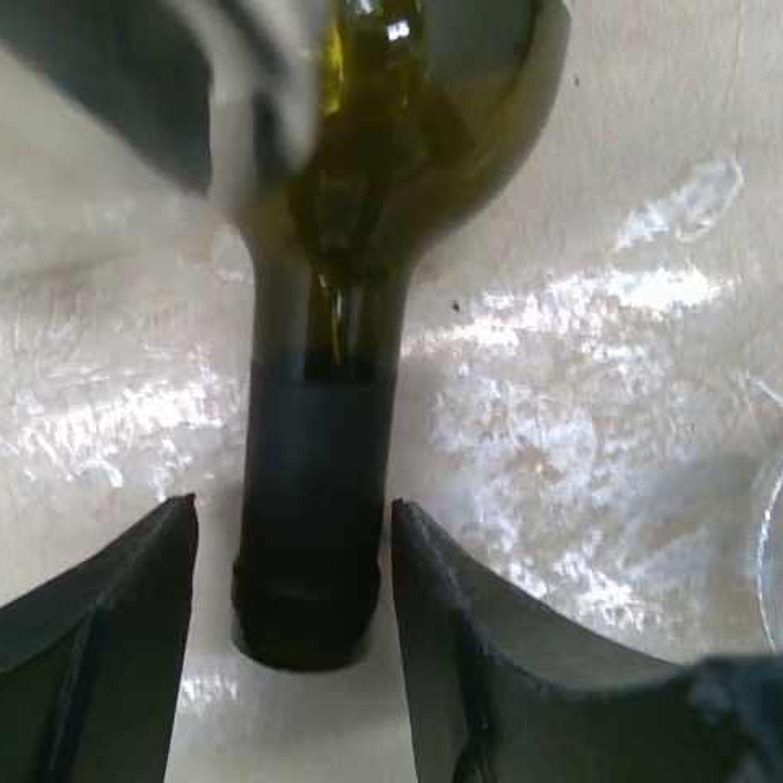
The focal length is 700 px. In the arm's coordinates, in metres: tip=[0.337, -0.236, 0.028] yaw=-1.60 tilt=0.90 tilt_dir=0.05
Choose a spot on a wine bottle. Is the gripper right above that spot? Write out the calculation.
Wine bottle: at (441, 69)
Where the gripper would land: (291, 512)
Error right in the picture ≈ 0.029 m
Error up in the picture ≈ 0.072 m
Picture right, in the arm's axes = (cos(yaw), sin(yaw)) = (cos(-1.60), sin(-1.60)) = (-0.029, -1.000)
Picture up, in the arm's axes = (-sin(yaw), cos(yaw)) = (1.000, -0.029)
Move = error right * picture right + error up * picture up = 0.029 * (-0.029, -1.000) + 0.072 * (1.000, -0.029) = (0.071, -0.031) m
Target = tip + move = (0.337, -0.236) + (0.071, -0.031) = (0.408, -0.267) m
Length of the move = sqrt(0.071^2 + (-0.031)^2) = 0.077 m
Lined up (within 0.02 m)? 0.077 >= 0.02, so no
